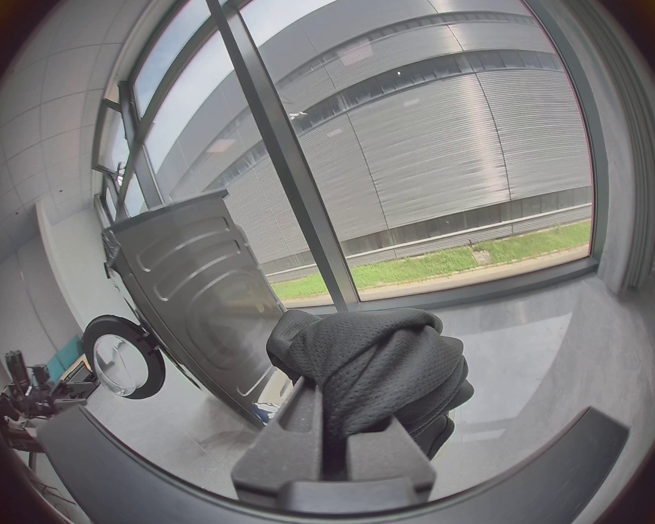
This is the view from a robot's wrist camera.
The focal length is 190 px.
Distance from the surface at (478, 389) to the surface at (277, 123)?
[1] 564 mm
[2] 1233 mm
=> 2
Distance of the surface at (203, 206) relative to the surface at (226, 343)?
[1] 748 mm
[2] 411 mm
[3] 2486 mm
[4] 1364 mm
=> 2
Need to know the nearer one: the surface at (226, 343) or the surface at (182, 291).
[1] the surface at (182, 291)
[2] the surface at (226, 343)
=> 1
